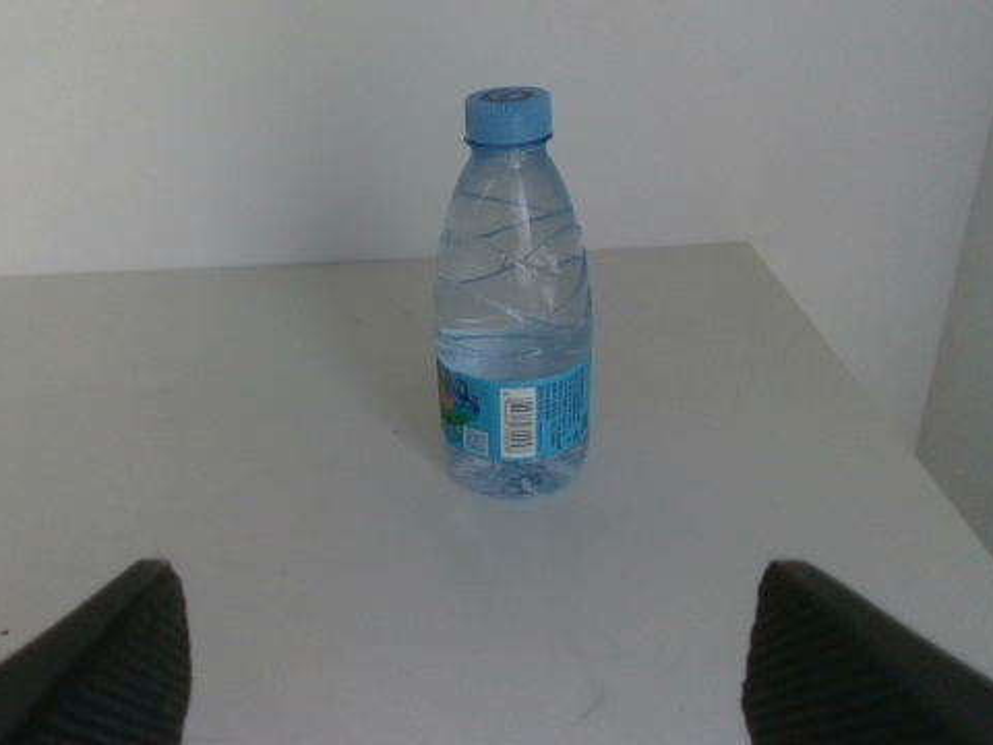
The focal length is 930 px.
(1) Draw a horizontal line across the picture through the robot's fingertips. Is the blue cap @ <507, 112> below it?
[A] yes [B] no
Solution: B
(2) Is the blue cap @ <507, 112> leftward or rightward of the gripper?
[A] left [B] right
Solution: B
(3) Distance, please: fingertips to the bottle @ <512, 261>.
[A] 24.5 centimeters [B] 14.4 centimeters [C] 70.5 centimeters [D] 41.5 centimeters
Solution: A
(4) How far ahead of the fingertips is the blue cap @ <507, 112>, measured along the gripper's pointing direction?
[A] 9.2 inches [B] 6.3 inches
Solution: A
